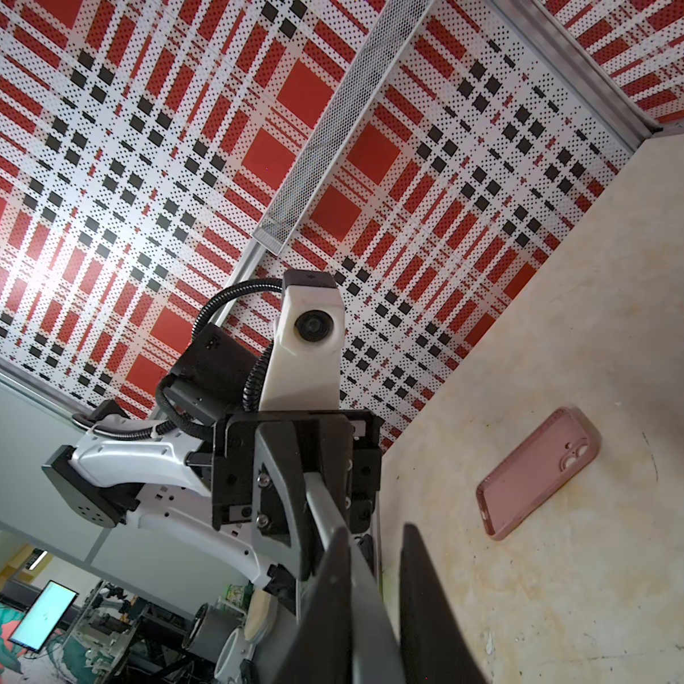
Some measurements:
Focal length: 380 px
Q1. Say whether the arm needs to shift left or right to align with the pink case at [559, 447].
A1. right

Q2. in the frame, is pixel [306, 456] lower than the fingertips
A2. no

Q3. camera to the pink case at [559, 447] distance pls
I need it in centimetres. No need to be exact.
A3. 41

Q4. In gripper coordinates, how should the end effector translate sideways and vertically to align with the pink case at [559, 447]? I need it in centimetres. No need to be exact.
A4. right: 20, then down: 20

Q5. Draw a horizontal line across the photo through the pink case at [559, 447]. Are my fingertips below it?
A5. yes

